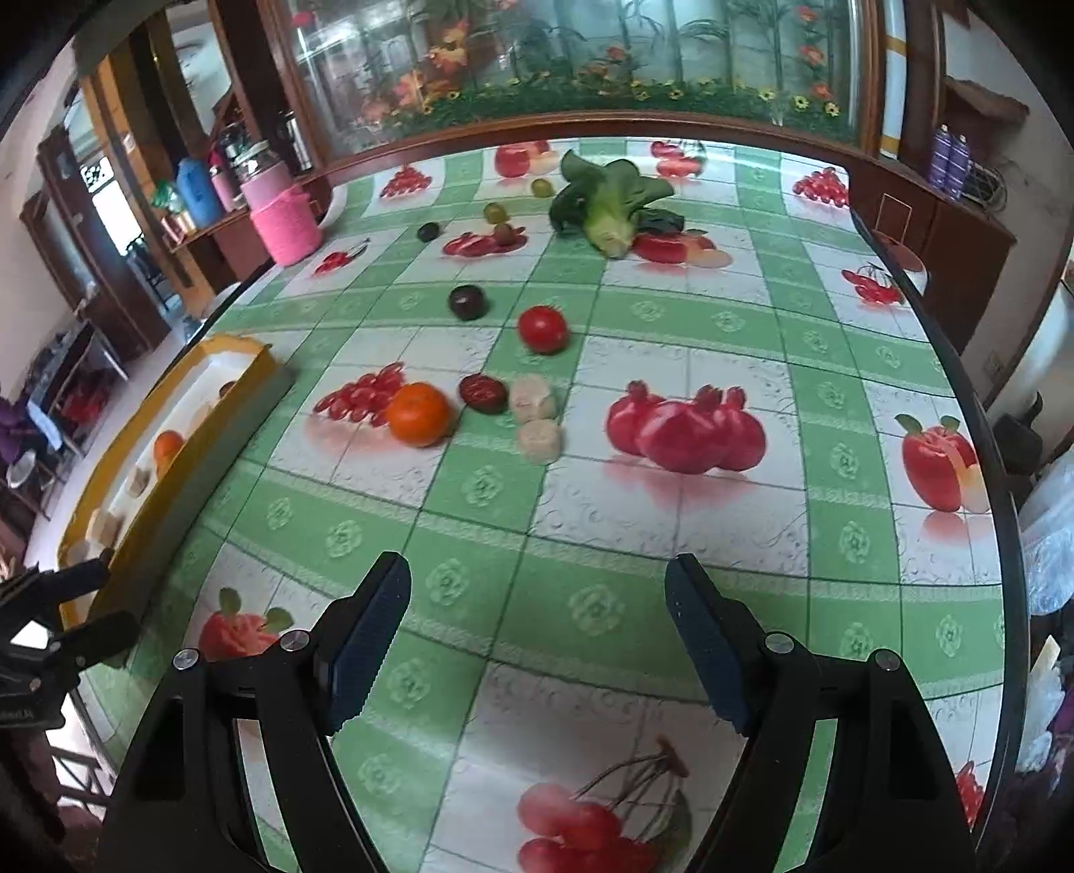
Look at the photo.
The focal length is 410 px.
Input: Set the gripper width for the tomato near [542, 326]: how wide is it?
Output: Approximately 2.9 centimetres
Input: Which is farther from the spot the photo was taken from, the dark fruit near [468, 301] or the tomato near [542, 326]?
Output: The dark fruit
